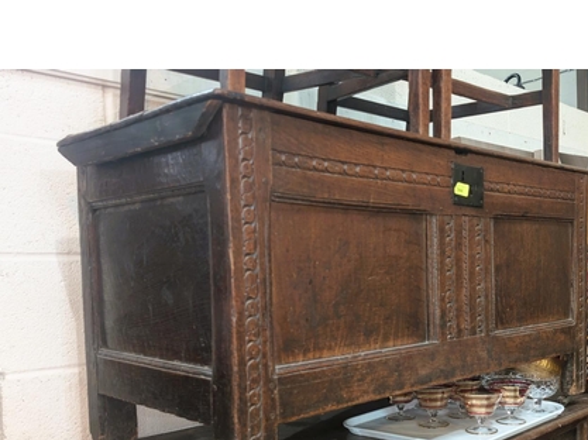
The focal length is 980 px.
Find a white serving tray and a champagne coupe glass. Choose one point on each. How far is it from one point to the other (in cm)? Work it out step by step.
White serving tray: pixel (450, 432), depth: about 193.6 cm
Champagne coupe glass: pixel (433, 404), depth: about 198.8 cm
Offset in the image plane: about 5.9 cm
Depth offset = 198.8 - 193.6 = 5.2 cm
Straight-line distance = sqrt(offset in the image plane^2 + depth offset^2) = sqrt(5.9^2 + 5.2^2) = 7.9 cm
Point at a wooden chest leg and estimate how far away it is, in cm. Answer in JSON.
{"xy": [243, 316], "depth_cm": 146.2}
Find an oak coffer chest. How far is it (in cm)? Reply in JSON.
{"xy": [309, 271], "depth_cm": 156.7}
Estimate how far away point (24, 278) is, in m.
1.832
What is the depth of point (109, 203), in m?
1.700
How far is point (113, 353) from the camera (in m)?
1.732
